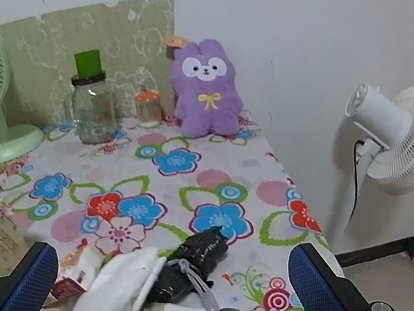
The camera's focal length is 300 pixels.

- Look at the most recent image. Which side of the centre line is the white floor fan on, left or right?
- right
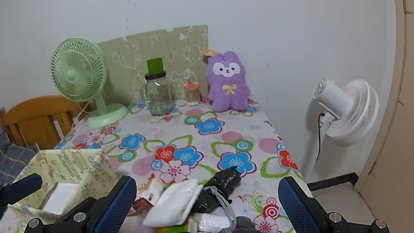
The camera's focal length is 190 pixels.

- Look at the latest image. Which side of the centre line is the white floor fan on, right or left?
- right
